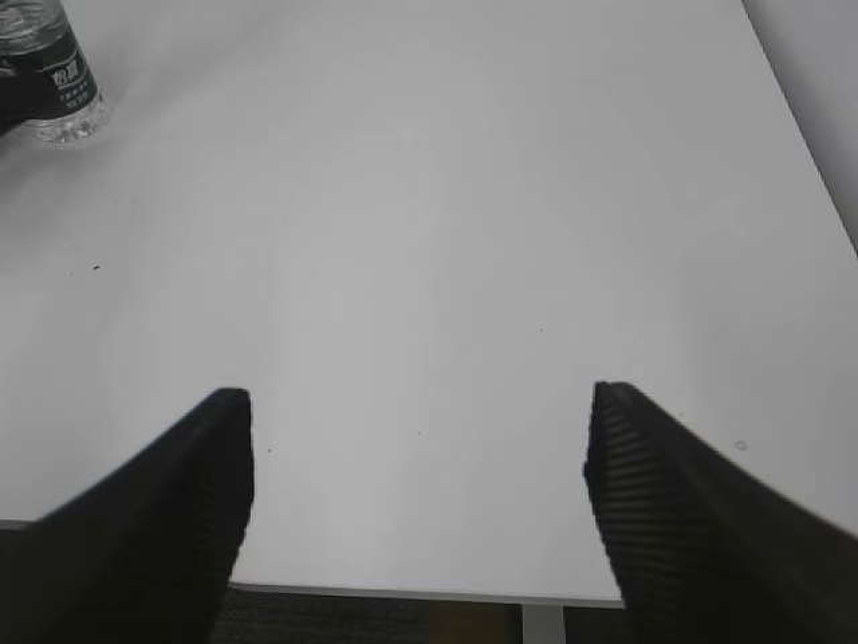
- how far do the fingers have to go forward to get to the bottle
Use centimeters.
= 35.8
- What up/down adjustment of the end effector, in its own frame, centers it on the bottle? Use centimeters. Use signs: + is down.
= -5.0
- Does the end effector need a leftward or rightward shift to align with the bottle?
= left
